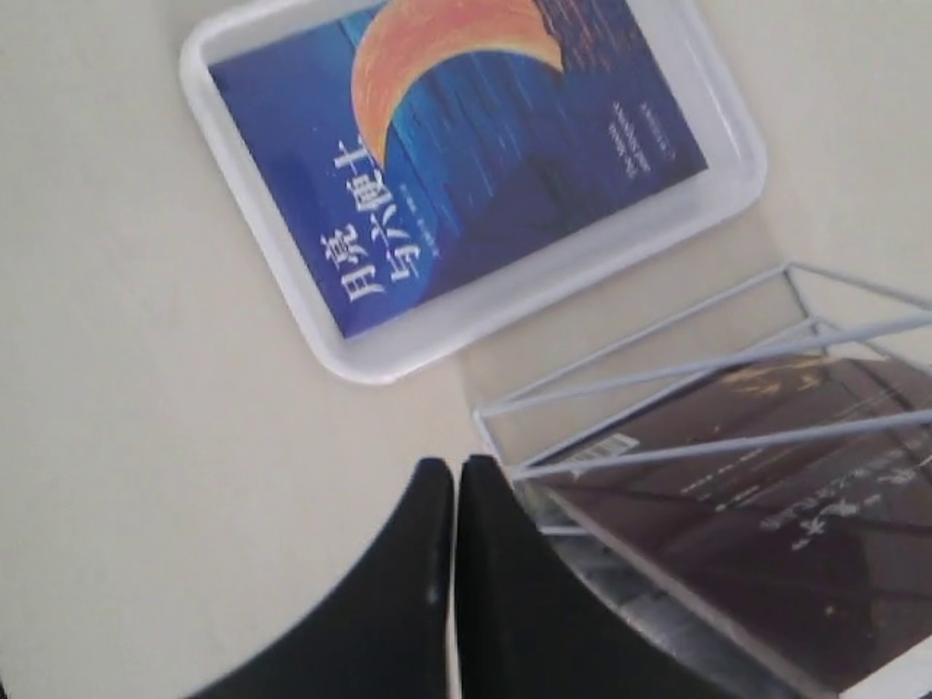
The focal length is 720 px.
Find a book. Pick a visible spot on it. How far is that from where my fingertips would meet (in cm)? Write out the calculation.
Where the fingertips would meet: at (460, 511), depth ≈ 12.0 cm
Book: at (431, 141), depth ≈ 35.2 cm
Ahead = object depth − fingertip depth = 35.2 − 12.0 = 23.2 cm
Right of the fingertips ≈ -1.5 cm
Down from the fingertips ≈ -12.0 cm
Straight-line distance = √(ahead² + right² + down²) = √(23.2² + (-1.5)² + (-12.0)²) = 26.2 cm
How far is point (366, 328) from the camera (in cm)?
33.7
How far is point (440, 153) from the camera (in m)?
0.352
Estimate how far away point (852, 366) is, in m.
0.324
